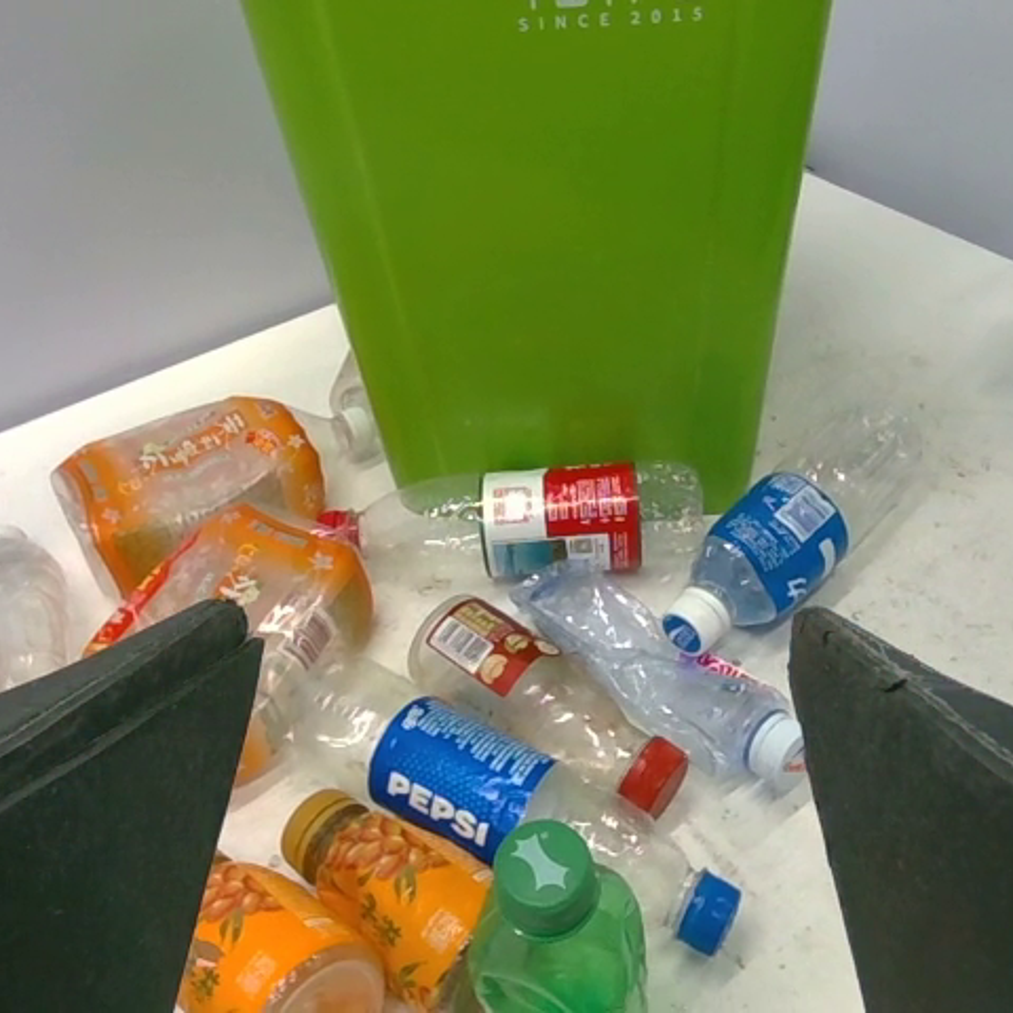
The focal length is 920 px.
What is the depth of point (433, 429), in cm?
54.8
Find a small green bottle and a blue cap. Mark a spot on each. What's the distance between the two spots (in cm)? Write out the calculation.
Small green bottle: at (556, 959), depth ≈ 27.5 cm
Blue cap: at (712, 908), depth ≈ 37.3 cm
Difference in the image plane ≈ 7.0 cm
Depth difference = 37.3 - 27.5 = 9.8 cm
Total distance = √(difference in the image plane² + depth difference²) = √(7.0² + 9.8²) = 12.0 cm
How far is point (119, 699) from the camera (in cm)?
10.4
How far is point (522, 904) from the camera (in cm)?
25.9
